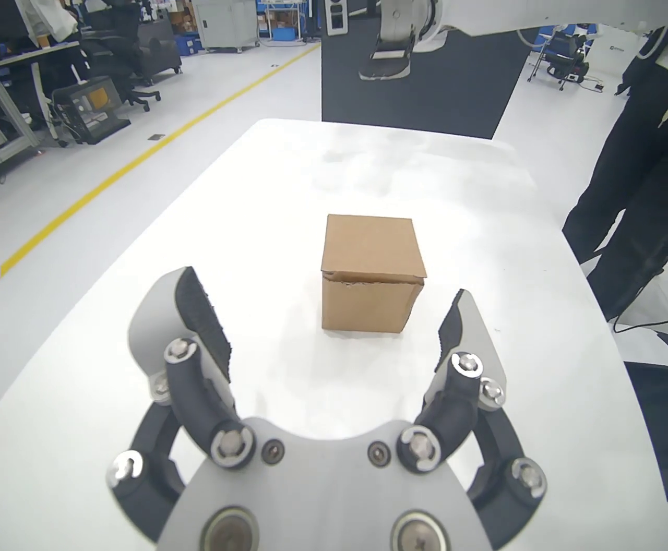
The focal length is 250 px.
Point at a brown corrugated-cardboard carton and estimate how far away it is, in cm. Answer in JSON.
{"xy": [374, 274], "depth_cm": 19.3}
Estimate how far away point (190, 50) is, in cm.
454.3
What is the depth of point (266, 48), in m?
4.736
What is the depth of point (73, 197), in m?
1.517
